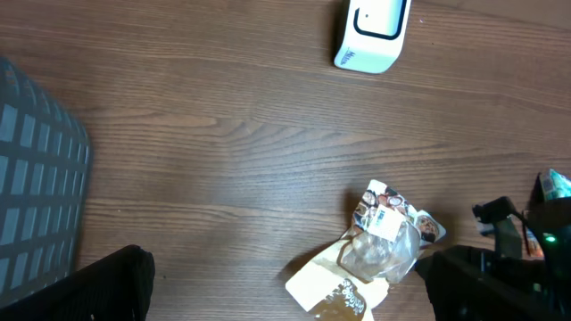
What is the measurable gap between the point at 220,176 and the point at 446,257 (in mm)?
351

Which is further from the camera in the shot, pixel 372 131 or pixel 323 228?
pixel 372 131

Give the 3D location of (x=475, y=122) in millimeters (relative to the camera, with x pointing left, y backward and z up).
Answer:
(-326, -498, 68)

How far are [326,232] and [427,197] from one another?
0.585 feet

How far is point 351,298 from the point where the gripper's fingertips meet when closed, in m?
0.315

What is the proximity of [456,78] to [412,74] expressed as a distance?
0.280 feet

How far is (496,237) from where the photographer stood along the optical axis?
0.351 metres

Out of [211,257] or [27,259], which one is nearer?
[27,259]

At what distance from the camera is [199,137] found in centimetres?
41.0

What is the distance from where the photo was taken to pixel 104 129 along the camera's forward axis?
1.277ft

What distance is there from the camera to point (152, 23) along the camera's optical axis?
1.380 ft

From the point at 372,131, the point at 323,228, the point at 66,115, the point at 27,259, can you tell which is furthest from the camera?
the point at 372,131

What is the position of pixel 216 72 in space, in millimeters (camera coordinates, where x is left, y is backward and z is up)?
(104, -428, 132)

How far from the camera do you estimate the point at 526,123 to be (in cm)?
51.8

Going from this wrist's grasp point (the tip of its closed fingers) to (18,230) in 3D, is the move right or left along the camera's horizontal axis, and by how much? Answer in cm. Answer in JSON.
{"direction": "left", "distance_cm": 21.2}

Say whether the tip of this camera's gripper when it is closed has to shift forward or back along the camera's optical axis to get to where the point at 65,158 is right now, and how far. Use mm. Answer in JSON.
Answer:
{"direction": "forward", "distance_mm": 200}

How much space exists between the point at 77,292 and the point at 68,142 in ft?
0.980

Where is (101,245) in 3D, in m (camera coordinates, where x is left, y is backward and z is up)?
(0.239, -0.370, -0.108)

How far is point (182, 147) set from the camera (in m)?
0.404

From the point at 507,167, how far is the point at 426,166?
157 mm

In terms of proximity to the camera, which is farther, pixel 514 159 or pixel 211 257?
pixel 514 159

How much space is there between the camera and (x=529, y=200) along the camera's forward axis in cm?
49.6

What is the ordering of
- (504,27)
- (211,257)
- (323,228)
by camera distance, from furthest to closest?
(504,27) → (323,228) → (211,257)

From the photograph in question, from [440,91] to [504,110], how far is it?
0.131 meters

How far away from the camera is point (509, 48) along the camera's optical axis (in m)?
0.534

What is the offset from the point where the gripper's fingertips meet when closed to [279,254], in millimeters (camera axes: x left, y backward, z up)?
(9, -312, -97)

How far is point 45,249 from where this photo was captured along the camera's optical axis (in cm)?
27.7
